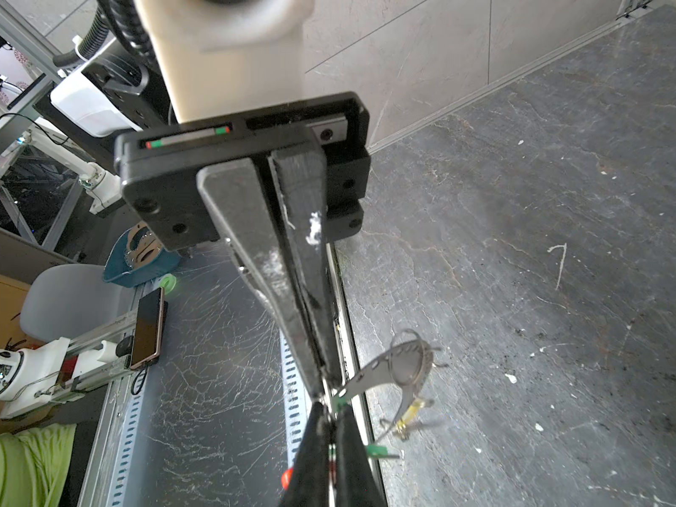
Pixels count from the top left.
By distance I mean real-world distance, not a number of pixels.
What distance is there between the spot at column 495, row 414 and the spot at column 478, row 45? -> 65.3 cm
depth from camera for the spot at column 478, row 45 -> 60.1 cm
what is distance of the spot at column 472, row 403 to the camera -> 36.2 cm
Tell me how far into the scene the spot at column 177, row 341 sits, measured from the camera. -> 61.3 cm
What's the length of the vector from the spot at column 472, row 403 to the spot at column 306, row 210? -> 37.4 cm
closer one? the spot at column 628, row 87 / the spot at column 306, row 210 -> the spot at column 306, row 210
Depth comparison between the spot at column 495, row 414 and the spot at column 181, row 162: which is farther? -> the spot at column 495, row 414
